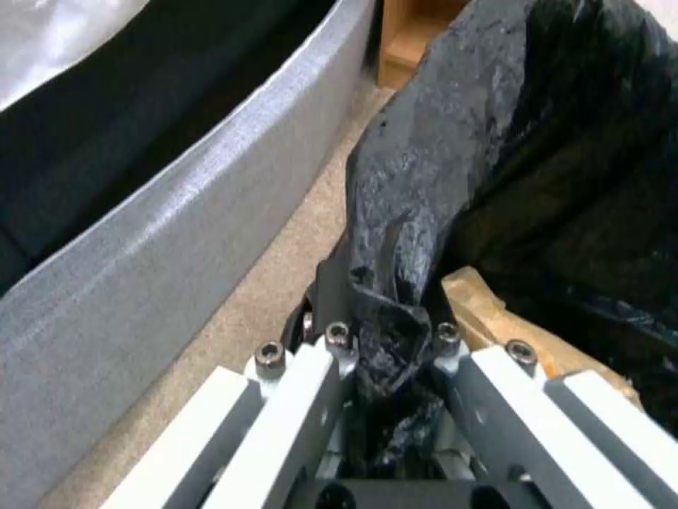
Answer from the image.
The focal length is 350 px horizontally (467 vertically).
sensor-to-spot at pixel column 292, row 256 distance	557mm
line length the spot at pixel column 517, row 235 to the spot at pixel column 11, row 150	357mm
lens-to-spot at pixel column 287, row 425 distance	70mm
camera-to-spot at pixel column 37, row 370 distance	308mm
nearest pick (the spot at pixel column 20, row 283, the spot at pixel column 517, row 235)	the spot at pixel column 517, row 235
distance to the spot at pixel column 11, row 150 minus distance to the spot at pixel column 621, row 266	61mm
